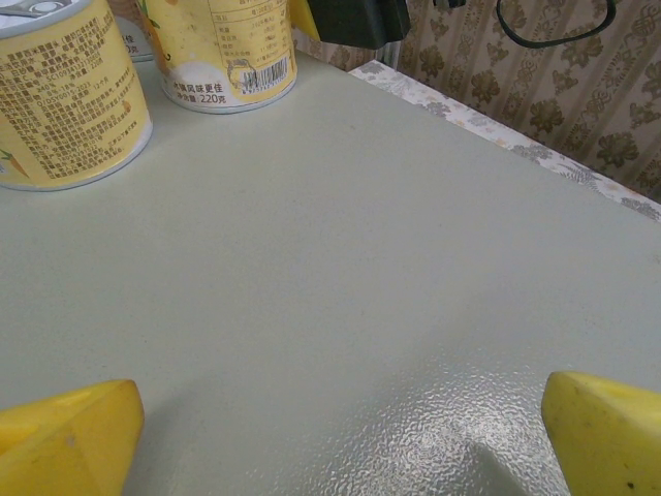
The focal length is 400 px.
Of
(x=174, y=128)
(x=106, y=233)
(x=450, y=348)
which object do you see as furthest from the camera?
(x=174, y=128)

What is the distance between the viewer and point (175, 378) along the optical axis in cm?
11.8

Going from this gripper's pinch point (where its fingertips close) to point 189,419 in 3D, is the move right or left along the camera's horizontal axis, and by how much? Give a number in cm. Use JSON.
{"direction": "left", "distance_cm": 4.2}

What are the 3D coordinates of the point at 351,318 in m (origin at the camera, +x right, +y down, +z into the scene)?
(0.006, 0.023, 0.132)

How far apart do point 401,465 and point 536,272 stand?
8.4cm

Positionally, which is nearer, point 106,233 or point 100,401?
point 100,401

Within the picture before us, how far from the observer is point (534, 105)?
31.20 inches

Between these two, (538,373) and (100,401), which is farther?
(538,373)

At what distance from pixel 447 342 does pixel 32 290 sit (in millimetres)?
139

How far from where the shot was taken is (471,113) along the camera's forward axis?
0.819 metres

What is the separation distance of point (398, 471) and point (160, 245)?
110 mm

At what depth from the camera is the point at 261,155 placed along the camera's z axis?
18.2 cm

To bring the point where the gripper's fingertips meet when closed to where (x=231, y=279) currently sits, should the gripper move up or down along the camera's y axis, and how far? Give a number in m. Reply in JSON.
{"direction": "up", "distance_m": 0.024}

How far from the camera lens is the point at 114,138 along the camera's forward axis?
16.6 centimetres

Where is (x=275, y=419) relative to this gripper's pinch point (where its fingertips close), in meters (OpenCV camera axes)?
(-0.018, 0.013, 0.018)

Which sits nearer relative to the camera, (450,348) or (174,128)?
(450,348)

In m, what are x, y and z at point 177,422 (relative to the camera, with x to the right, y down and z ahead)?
(-0.043, 0.048, 0.110)

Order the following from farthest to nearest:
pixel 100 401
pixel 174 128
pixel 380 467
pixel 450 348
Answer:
pixel 174 128, pixel 450 348, pixel 380 467, pixel 100 401

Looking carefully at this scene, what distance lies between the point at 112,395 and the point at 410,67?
1.021 m

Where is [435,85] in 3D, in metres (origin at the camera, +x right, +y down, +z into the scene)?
(0.237, -0.382, 0.936)

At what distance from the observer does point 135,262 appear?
0.472 feet

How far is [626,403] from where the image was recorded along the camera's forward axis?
7.4 centimetres

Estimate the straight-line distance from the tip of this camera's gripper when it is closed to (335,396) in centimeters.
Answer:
2.4

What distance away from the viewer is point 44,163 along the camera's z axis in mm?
156

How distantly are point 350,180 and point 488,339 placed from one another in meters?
0.085

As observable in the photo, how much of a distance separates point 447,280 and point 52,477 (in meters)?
0.118

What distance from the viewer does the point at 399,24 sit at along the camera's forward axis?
0.208 metres
